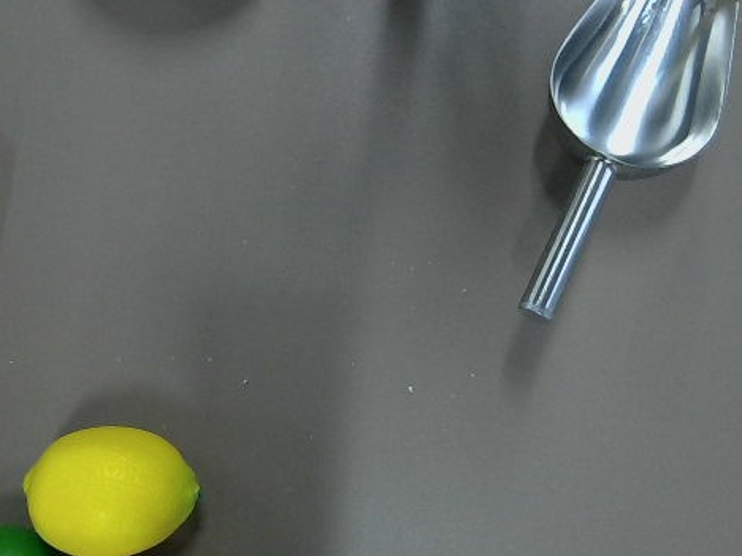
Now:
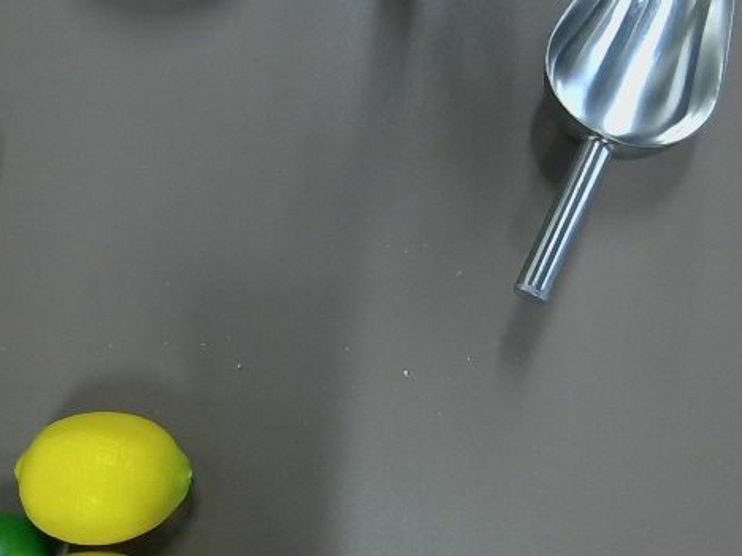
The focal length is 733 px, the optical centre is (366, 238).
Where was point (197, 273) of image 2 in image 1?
[204, 288]
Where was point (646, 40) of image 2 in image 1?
[648, 62]
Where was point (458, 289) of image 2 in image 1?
[463, 306]
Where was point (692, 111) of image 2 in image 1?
[694, 132]
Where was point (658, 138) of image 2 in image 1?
[661, 159]
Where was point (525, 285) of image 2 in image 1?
[530, 304]
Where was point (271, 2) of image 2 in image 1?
[280, 21]
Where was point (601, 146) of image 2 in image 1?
[604, 167]
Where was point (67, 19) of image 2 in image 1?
[78, 37]
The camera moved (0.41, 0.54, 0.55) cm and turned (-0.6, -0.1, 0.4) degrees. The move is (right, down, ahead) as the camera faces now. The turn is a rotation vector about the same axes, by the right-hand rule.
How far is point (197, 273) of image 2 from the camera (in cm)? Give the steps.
In image 1: (204, 288)
Lens distortion: small
Without the rotation = (204, 288) rotated by (0.6, 0.1, -0.4) degrees = (206, 281)
Shift in x = 206 - 197 = 9 px, too small to triangulate
Depth ≈ 43.7 cm
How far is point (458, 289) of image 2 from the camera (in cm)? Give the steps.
In image 1: (463, 306)
Lens distortion: small
Without the rotation = (463, 306) rotated by (0.6, 0.1, -0.4) degrees = (465, 298)
Shift in y = 298 - 289 = 9 px, too small to triangulate
Depth ≈ 42.9 cm
